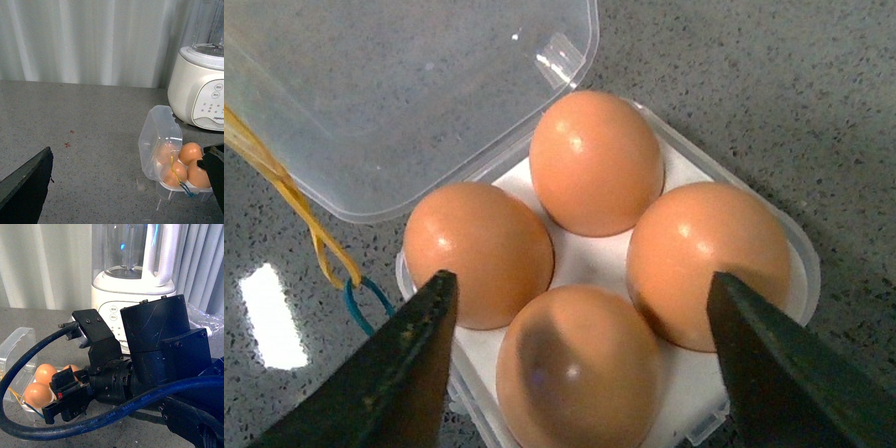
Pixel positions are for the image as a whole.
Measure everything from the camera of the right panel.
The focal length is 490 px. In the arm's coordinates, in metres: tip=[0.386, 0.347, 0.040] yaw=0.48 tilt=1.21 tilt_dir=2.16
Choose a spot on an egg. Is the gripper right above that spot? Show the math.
Egg: pixel (572, 379)
Spot straight below the gripper: (589, 317)
Gap right in the picture ≈ -0.005 m
Gap up in the picture ≈ -0.013 m
Picture right, in the arm's axes = (cos(yaw), sin(yaw)) = (cos(0.48), sin(0.48)) = (0.887, 0.462)
Picture up, in the arm's axes = (-sin(yaw), cos(yaw)) = (-0.462, 0.887)
Move = gap right × picture right + gap up × picture up = -0.005 × (0.887, 0.462) + (-0.013) × (-0.462, 0.887) = (0.002, -0.014) m
New position = tip + move = (0.386, 0.347) + (0.002, -0.014) = (0.388, 0.333) m
Distance to move = √(0.002² + (-0.014)²) = 0.014 m
Lined up (within 0.02 m)? 0.014 < 0.02, so yes
